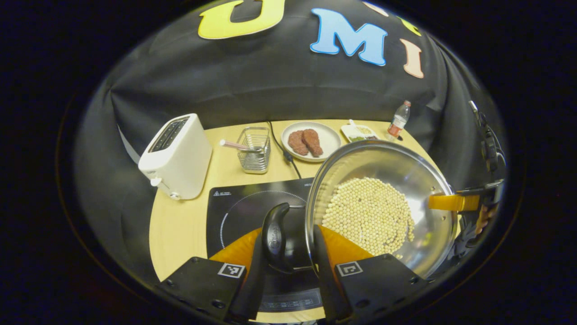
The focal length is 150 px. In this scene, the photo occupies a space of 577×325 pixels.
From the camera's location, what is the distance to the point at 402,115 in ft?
1.401

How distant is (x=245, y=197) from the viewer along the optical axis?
0.303m

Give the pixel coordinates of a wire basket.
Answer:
(255, 144)

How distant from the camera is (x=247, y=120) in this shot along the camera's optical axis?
1.879 feet

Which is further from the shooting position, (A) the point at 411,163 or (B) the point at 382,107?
(B) the point at 382,107

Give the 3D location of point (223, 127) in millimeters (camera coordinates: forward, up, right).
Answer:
(566, 178, -278)

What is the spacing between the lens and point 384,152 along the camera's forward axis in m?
0.209

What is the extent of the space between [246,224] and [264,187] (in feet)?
0.342

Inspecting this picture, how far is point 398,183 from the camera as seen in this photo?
0.718 feet

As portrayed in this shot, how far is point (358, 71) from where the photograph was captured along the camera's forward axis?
426 millimetres

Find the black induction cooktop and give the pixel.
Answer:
(243, 208)

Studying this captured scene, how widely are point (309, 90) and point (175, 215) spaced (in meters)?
0.670

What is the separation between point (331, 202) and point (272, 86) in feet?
1.592

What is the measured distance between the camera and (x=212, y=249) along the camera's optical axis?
21.3 centimetres

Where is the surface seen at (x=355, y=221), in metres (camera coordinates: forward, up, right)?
(0.185, -0.099, 0.102)

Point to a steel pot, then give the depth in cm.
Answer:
[374,212], 19.5 cm

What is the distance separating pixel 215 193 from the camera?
0.997 ft

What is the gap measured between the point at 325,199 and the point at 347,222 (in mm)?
55

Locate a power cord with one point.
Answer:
(289, 155)

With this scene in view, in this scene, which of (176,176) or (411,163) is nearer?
(411,163)

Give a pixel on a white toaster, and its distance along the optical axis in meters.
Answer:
(176,155), 0.242 meters

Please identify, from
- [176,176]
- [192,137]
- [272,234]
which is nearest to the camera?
[272,234]
